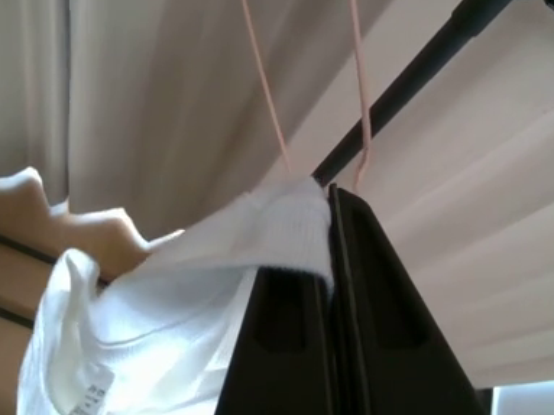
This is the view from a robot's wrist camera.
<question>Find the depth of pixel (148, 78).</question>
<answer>82 cm</answer>
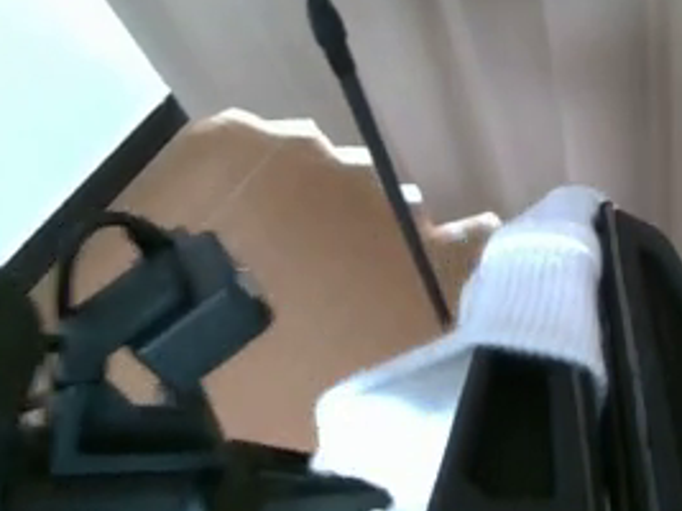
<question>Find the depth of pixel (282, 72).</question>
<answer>171 cm</answer>
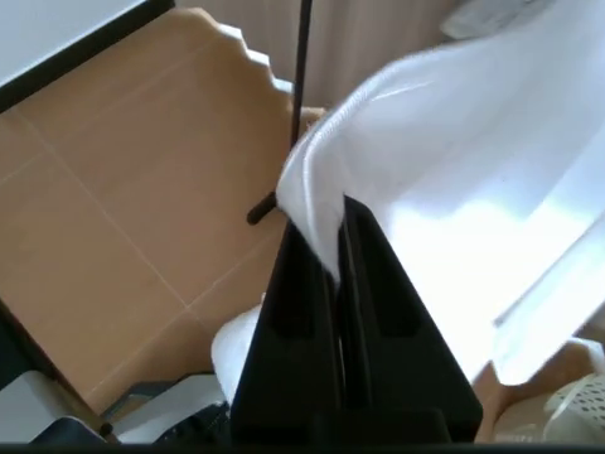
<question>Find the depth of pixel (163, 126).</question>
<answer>159 cm</answer>
